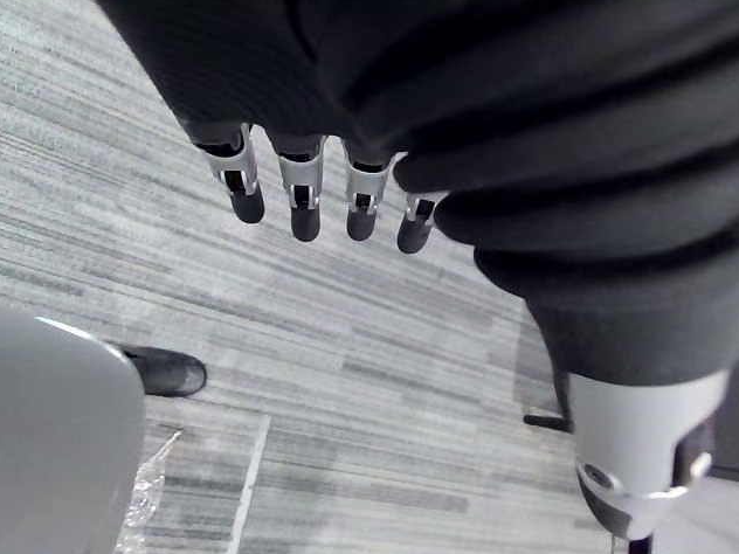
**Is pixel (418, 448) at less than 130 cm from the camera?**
yes

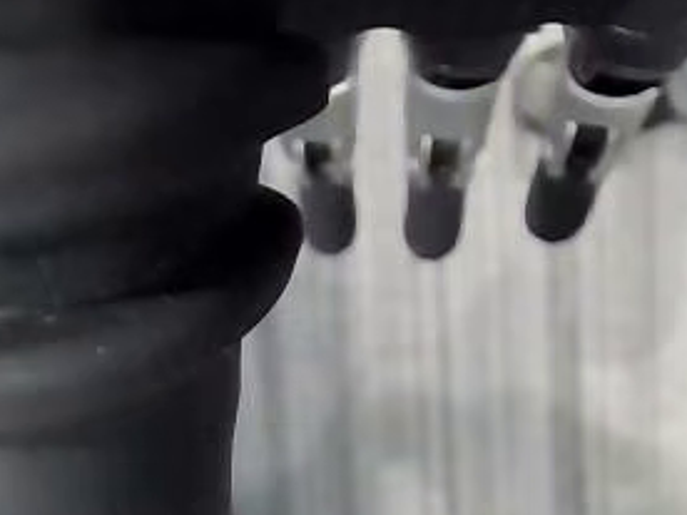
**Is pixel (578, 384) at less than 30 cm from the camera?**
no

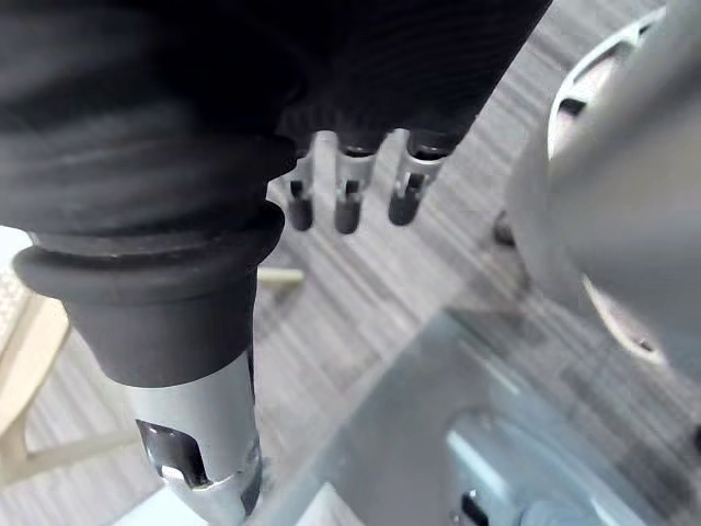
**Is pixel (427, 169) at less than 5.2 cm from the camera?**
no

